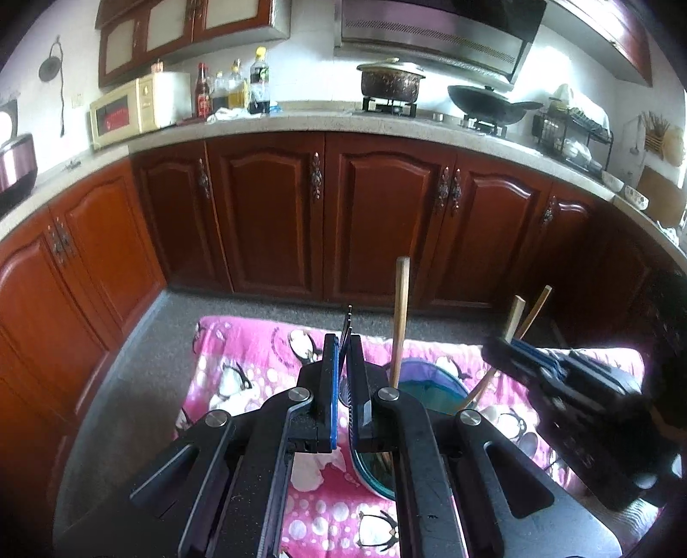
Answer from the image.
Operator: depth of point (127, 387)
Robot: About 29.2 in.
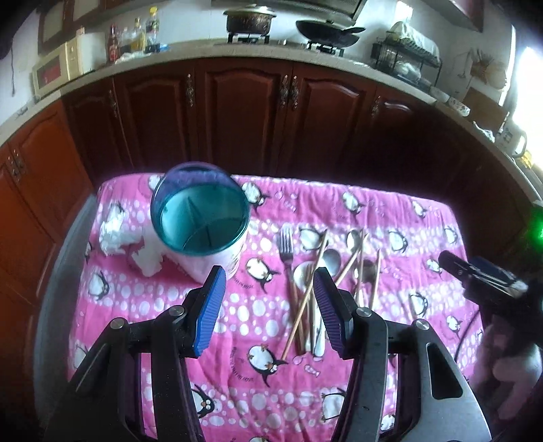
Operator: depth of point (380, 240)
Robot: About 14.9 in.
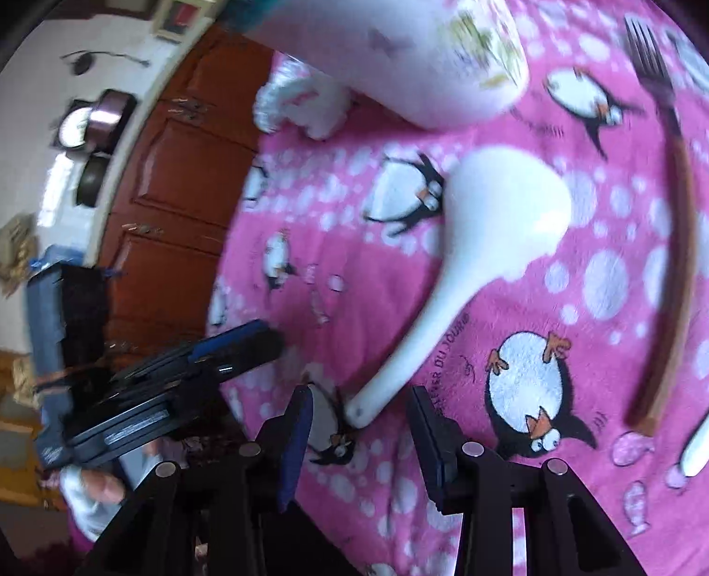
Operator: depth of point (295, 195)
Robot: About 8.5 in.
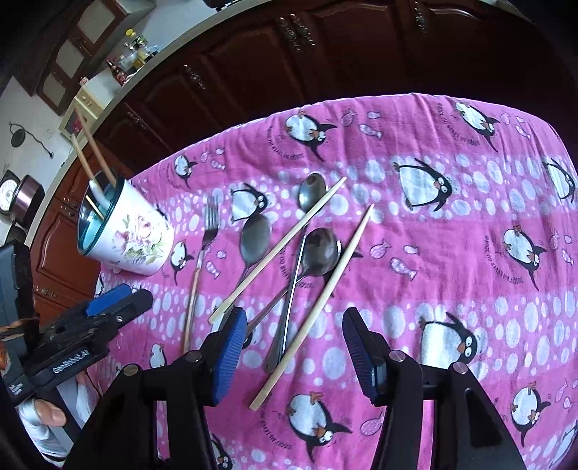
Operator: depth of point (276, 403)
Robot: About 6.0 in.
